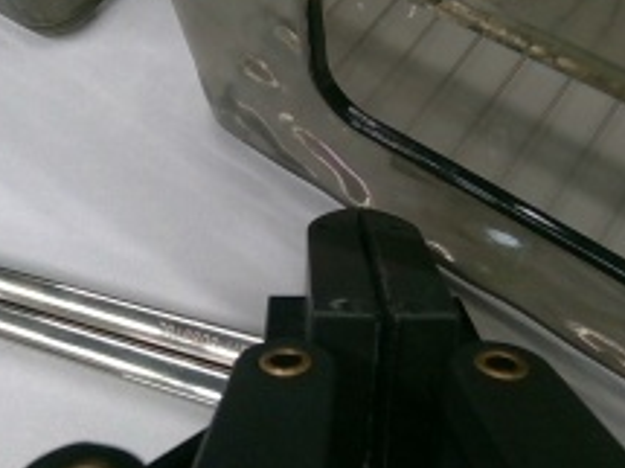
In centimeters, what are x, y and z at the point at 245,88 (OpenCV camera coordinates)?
(-1.2, -2.5, 10.9)

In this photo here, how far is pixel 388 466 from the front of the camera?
79 mm

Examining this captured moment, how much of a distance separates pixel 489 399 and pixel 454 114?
7.4 centimetres

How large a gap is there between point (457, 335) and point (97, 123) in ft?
0.302

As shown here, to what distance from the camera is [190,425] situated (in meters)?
0.105

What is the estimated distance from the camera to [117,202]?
0.125 m

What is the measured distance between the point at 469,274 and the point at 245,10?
5.1cm

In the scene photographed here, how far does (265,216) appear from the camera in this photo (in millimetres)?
122

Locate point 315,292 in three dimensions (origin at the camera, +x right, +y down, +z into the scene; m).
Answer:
(0.000, 0.007, 0.079)

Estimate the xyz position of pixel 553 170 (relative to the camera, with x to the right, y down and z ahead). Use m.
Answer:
(0.045, -0.012, 0.120)

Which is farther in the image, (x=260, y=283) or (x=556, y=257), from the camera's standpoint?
(x=260, y=283)

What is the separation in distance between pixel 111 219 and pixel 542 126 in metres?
0.086

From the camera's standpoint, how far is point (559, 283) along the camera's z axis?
9.3cm

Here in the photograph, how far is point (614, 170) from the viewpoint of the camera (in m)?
0.119

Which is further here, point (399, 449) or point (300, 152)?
point (300, 152)

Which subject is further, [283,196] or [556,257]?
[283,196]

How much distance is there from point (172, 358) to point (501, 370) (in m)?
0.063

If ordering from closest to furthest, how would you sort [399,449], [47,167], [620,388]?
[399,449], [620,388], [47,167]

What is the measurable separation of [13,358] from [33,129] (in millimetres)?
49

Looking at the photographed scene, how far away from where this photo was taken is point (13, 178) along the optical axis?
0.420 ft

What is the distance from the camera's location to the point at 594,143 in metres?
0.122

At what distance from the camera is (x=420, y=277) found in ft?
0.268

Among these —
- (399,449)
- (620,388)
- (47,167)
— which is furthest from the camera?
(47,167)
